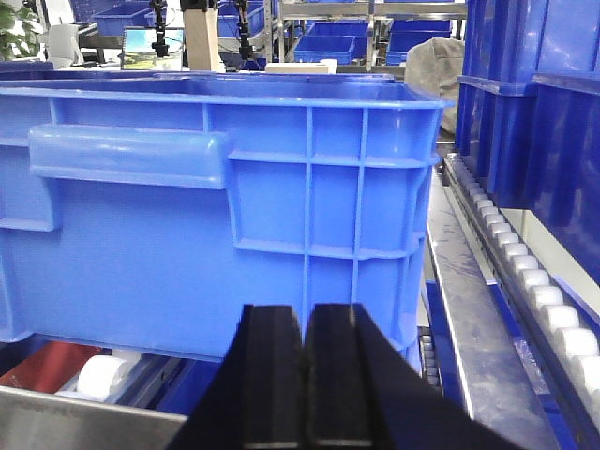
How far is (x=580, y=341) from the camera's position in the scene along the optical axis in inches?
13.49

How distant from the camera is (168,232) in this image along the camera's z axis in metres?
0.26

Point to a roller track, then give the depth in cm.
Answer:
(525, 272), 45.9 cm

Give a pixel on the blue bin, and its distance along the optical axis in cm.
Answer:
(235, 197), 24.2 cm

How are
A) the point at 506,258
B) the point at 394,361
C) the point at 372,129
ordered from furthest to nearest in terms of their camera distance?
the point at 506,258
the point at 372,129
the point at 394,361

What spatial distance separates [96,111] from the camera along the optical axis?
24.2 centimetres

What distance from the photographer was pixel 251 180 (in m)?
0.24

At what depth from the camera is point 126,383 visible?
299 millimetres

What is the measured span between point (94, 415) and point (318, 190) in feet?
0.52

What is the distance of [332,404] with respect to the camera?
7.8 centimetres

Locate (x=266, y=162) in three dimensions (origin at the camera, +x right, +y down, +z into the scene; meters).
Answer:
(-0.018, -0.024, 0.237)

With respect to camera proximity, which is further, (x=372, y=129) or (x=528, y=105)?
(x=528, y=105)

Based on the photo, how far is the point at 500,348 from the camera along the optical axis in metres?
0.29

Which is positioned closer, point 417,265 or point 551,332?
point 417,265

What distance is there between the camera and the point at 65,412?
23.7cm

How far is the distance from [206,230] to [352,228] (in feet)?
0.26

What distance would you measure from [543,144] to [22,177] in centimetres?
53.0

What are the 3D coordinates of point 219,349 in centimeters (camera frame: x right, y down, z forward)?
(-5.0, 8.6, 28.2)

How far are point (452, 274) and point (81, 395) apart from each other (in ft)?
0.93
